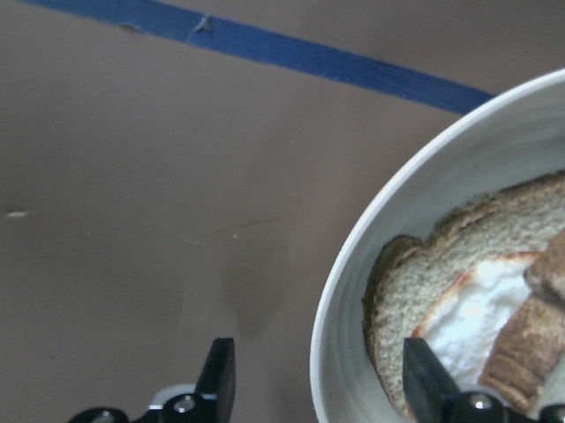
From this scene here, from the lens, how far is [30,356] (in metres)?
0.161

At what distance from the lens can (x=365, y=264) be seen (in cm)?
15.2

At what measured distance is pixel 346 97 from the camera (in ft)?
0.465

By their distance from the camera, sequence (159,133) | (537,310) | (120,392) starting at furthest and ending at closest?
1. (120,392)
2. (159,133)
3. (537,310)

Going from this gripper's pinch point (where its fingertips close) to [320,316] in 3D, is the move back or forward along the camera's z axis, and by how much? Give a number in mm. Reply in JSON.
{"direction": "back", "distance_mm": 24}

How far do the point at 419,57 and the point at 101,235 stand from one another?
0.422 ft

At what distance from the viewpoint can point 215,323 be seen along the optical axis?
6.52 inches

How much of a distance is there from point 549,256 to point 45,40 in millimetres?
165

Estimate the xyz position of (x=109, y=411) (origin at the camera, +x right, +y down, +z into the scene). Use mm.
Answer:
(-45, 51, 104)

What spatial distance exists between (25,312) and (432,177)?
0.158 m

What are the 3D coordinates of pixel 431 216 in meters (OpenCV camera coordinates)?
(0.053, 0.002, 0.150)

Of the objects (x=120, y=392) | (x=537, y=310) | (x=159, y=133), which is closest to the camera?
(x=537, y=310)

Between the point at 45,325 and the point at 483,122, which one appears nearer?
the point at 483,122

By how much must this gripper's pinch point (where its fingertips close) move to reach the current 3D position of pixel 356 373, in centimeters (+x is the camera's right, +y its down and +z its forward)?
(1.7, 0.8, 0.7)

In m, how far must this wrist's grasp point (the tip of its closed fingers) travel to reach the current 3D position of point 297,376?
0.025

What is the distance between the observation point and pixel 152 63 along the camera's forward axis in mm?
131

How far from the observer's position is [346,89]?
0.141 metres

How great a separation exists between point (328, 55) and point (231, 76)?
1.30 inches

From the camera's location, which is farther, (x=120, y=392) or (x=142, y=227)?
(x=120, y=392)

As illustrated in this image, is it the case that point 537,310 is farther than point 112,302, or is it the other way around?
point 112,302

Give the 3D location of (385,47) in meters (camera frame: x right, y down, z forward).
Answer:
(0.033, -0.055, 0.138)

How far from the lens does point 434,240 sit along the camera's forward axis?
14.8 centimetres

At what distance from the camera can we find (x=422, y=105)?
0.477 feet

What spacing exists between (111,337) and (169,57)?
109 millimetres

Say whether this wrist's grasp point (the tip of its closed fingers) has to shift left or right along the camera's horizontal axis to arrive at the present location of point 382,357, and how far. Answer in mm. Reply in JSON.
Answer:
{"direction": "right", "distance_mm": 25}

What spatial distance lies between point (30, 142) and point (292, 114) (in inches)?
3.45

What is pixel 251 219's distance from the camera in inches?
6.00
